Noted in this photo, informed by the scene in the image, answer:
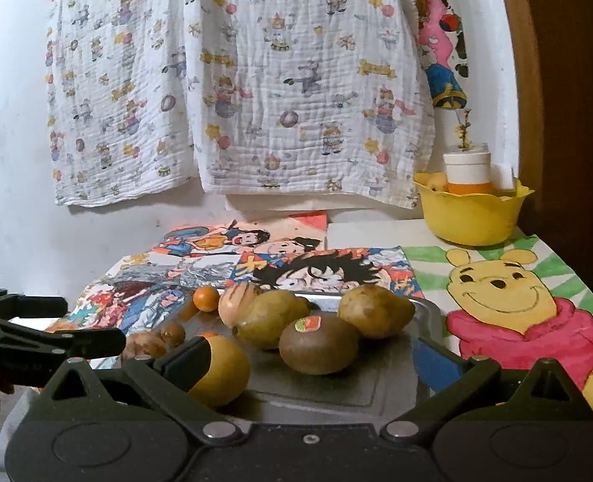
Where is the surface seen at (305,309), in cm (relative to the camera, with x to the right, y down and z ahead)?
(0.8, 6.5, 29.3)

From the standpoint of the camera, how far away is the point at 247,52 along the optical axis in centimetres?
53.8

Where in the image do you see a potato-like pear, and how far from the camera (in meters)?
(374, 311), 0.262 meters

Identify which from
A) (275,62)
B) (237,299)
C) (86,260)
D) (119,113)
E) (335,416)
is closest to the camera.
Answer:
(335,416)

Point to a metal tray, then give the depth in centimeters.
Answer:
(395, 388), 22.1 centimeters

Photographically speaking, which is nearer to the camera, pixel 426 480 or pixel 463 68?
pixel 426 480

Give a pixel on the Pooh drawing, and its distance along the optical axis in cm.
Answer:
(517, 306), 29.8 cm

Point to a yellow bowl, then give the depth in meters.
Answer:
(471, 211), 0.413 meters

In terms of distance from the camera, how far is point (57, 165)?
0.691 metres

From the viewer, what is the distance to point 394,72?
0.496 meters

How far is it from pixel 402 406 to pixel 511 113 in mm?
590

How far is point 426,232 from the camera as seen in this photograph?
55.4cm

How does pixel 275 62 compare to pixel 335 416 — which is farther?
pixel 275 62

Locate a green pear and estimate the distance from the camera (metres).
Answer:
(272, 316), 0.275 metres

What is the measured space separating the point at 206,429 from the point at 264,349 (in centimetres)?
25.5

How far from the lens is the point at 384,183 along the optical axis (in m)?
0.576

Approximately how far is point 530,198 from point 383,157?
0.293m

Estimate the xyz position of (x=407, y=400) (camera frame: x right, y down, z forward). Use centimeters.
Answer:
(8.5, 12.1, 20.6)

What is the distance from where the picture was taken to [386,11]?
0.450 meters

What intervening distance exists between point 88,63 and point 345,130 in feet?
2.226

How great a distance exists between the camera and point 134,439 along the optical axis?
0.045 meters

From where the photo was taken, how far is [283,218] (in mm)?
668

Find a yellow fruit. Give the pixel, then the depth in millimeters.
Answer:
[222,371], 210 millimeters
